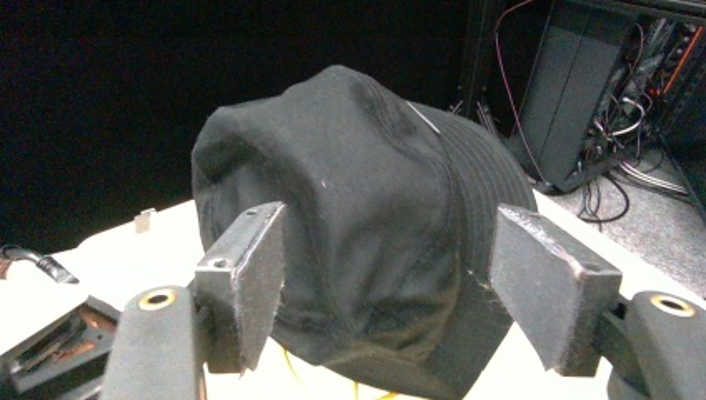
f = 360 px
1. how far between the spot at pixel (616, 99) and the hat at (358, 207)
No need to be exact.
Roughly 1.65 metres
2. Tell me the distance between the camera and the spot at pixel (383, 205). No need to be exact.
Roughly 0.18 metres
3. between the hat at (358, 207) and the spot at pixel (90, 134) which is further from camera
The spot at pixel (90, 134)
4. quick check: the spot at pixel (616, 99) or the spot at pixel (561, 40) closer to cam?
The spot at pixel (561, 40)
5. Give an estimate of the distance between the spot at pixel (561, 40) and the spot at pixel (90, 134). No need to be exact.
Roughly 1.44 metres
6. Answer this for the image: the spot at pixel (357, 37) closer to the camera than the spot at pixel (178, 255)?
No
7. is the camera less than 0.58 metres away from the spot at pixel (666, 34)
No
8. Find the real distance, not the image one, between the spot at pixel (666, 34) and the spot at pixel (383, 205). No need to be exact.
Roughly 1.81 metres
